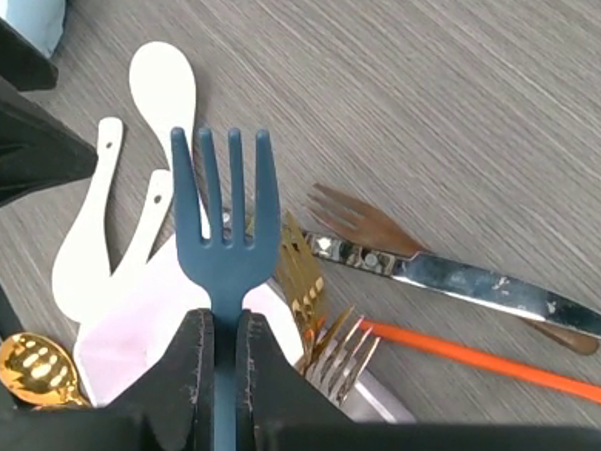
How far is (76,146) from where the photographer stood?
222 mm

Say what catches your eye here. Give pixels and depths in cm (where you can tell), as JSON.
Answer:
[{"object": "box", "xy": [125, 333], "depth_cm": 30.4}, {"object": "fork", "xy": [216, 216]}]

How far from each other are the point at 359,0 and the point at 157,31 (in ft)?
0.459

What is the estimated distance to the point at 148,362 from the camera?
0.314 m

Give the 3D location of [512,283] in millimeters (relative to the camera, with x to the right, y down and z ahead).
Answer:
(103, 29, 306)

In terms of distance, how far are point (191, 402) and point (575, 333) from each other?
0.837 ft

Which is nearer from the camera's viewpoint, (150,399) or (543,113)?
(150,399)

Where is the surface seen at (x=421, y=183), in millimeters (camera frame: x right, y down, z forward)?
(66, -23, 343)

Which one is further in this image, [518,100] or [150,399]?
[518,100]

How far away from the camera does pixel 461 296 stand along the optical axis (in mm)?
311

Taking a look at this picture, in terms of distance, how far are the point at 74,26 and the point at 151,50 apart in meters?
0.098

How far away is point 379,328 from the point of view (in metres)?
0.322

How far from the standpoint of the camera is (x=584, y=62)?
1.116ft

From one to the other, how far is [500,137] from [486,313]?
0.096 m

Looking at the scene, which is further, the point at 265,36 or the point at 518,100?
the point at 265,36

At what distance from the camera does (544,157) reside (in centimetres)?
33.1

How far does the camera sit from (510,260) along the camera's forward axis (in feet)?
1.051

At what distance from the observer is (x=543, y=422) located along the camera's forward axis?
0.296 m
